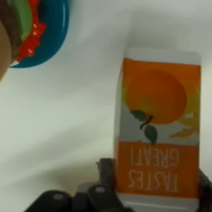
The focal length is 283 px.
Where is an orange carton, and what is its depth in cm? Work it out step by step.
Position in the image: (160, 115)
Opposite edges: (114, 141), (199, 143)
Size in pixels = √((199 − 114)² + (143 − 141)²) = 85 px
Physical size ≈ 4.2 cm
Distance from the camera = focal length × physical size / size in pixels = 283 × 4.2 / 85 = 14.0 cm
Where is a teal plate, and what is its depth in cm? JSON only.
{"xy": [58, 35], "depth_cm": 16.7}
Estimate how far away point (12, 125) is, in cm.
27.1
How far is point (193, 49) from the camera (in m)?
0.165
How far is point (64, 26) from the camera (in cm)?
16.4
